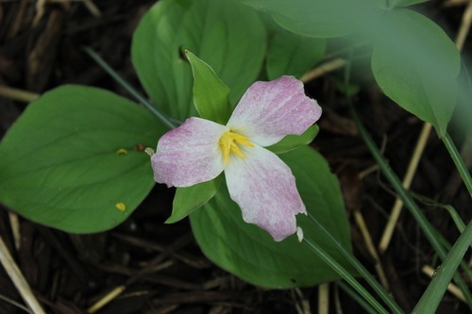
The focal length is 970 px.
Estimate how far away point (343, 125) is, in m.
0.62
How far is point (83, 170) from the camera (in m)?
0.54
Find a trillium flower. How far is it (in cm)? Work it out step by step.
Location: (244, 154)
Endpoints: (159, 182), (319, 116)
Size in pixels = sqrt((319 - 159)**2 + (182 - 116)**2) = 173 px
Real size ~ 8.2 cm
Depth = focal length * real size / size in pixels = 970 * 8.2 / 173 = 46.0 cm
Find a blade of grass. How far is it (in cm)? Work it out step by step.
Location: (357, 267)
Endpoints: (308, 216), (402, 312)
Size in pixels = sqrt((402 - 308)**2 + (312 - 216)**2) = 134 px
Real size ~ 6.8 cm
Depth = focal length * real size / size in pixels = 970 * 6.8 / 134 = 49.2 cm
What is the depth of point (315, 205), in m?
0.54
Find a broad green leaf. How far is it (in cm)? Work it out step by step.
Location: (260, 246)
Endpoints: (209, 257), (343, 206)
Size in pixels = sqrt((343 - 209)**2 + (257 - 206)**2) = 143 px
Real size ~ 8.0 cm
Depth = focal length * real size / size in pixels = 970 * 8.0 / 143 = 54.3 cm
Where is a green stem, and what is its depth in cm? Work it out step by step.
Location: (128, 87)
Endpoints: (83, 47), (174, 127)
Size in pixels = sqrt((174 - 83)**2 + (127 - 47)**2) = 121 px
Real size ~ 7.1 cm
Depth = focal length * real size / size in pixels = 970 * 7.1 / 121 = 56.9 cm
